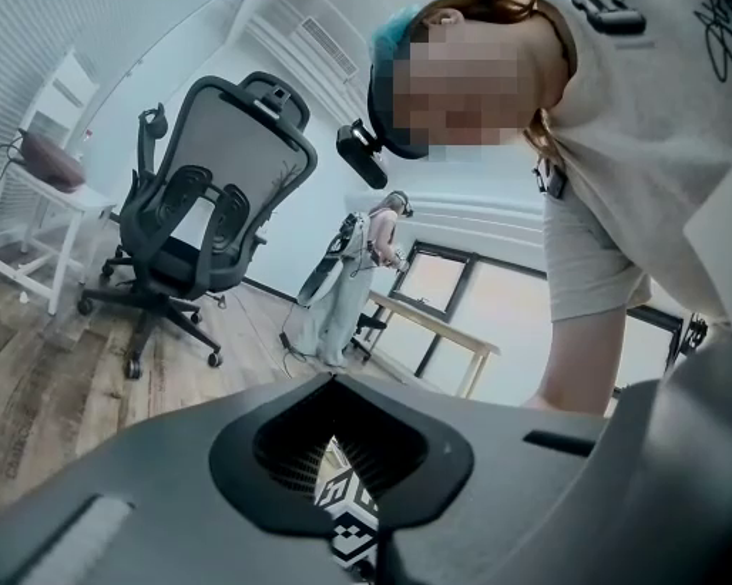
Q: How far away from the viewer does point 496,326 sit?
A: 227 centimeters.
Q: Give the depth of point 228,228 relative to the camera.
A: 65 centimeters.
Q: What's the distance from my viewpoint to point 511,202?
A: 177 centimeters.
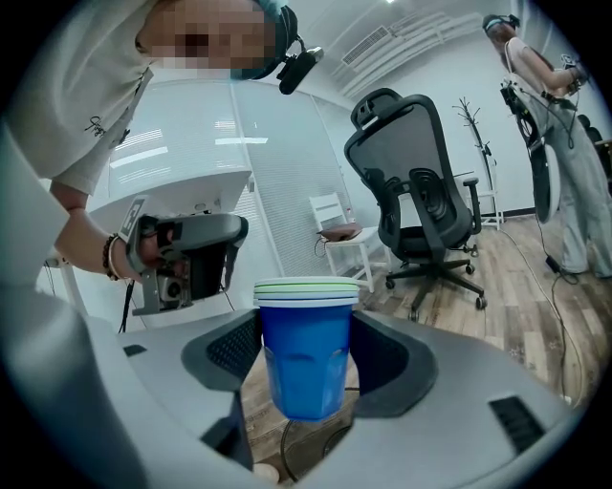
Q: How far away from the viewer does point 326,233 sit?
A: 108 centimeters.
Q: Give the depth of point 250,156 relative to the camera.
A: 104 centimeters.
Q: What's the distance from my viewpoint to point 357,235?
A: 108 centimeters.
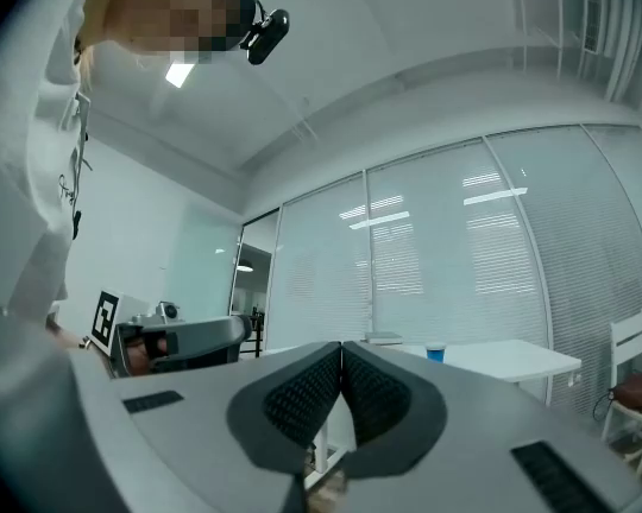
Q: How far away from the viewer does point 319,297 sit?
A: 146 centimeters.
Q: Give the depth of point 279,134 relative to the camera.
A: 220 centimeters.
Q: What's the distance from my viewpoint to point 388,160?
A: 139 centimeters.
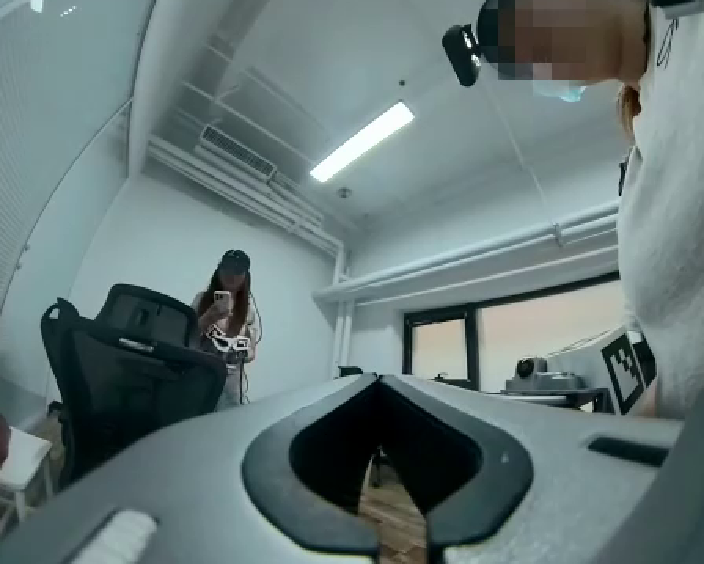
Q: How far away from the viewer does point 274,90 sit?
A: 197 centimeters.
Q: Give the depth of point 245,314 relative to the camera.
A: 130 centimeters.
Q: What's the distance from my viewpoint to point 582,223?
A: 126 centimeters.
